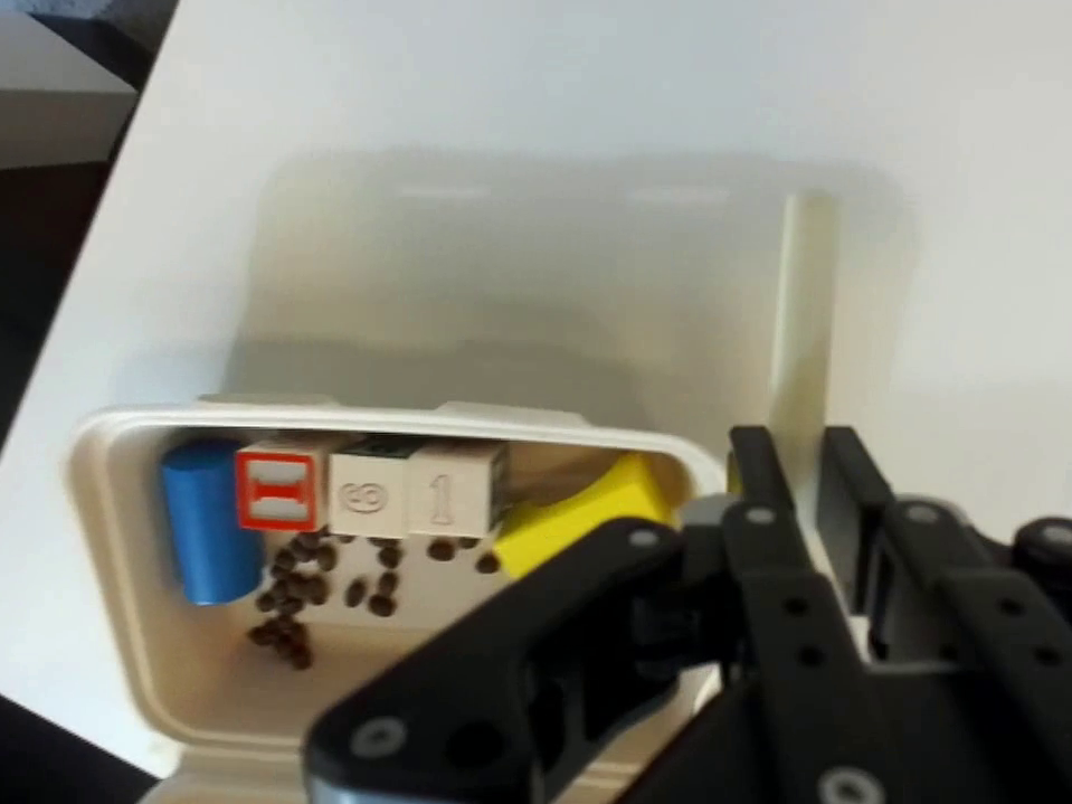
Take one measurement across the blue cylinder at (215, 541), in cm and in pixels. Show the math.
True size ≈ 6.8 cm
Edges: (199, 441), (226, 603)
Apparent size = √((226 − 199)² + (603 − 441)²) = 164 px
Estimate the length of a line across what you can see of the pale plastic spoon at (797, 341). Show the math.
True size ≈ 1.1 cm
Edges: (774, 339), (830, 344)
Apparent size = √((830 − 774)² + (344 − 339)²) = 56 px
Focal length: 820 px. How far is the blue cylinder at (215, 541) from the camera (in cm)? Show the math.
Depth = focal length × true size / apparent size = 820 × 6.8 / 164 = 34.0 cm
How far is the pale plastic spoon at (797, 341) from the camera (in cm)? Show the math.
Depth = focal length × true size / apparent size = 820 × 1.1 / 56 = 16.1 cm
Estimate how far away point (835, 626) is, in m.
0.094
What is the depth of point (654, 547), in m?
0.118
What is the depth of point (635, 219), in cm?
29.3
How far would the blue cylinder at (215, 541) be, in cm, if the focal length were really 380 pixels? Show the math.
Depth = focal length × true size / apparent size = 380 × 6.8 / 164 = 15.8 cm
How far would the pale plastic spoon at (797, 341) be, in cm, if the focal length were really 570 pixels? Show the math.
Depth = focal length × true size / apparent size = 570 × 1.1 / 56 = 11.2 cm
